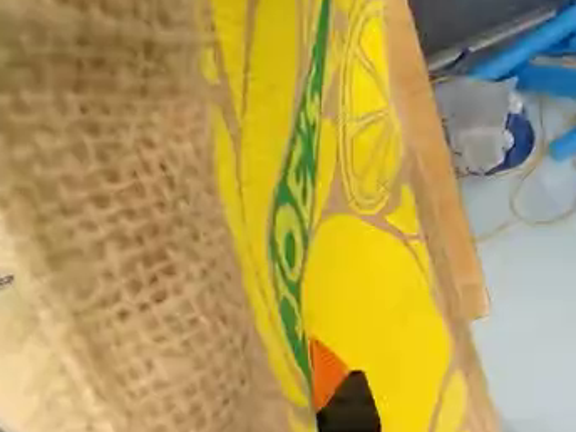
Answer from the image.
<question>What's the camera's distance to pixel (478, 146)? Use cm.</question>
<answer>102.8 centimetres.</answer>
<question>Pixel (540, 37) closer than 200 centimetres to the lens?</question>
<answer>Yep.</answer>
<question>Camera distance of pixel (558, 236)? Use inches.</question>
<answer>43.4 inches.</answer>
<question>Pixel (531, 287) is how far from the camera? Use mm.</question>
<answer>1111 millimetres.</answer>
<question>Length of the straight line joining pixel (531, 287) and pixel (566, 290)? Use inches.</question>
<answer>3.6 inches.</answer>
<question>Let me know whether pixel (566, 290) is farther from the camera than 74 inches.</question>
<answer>Nope.</answer>
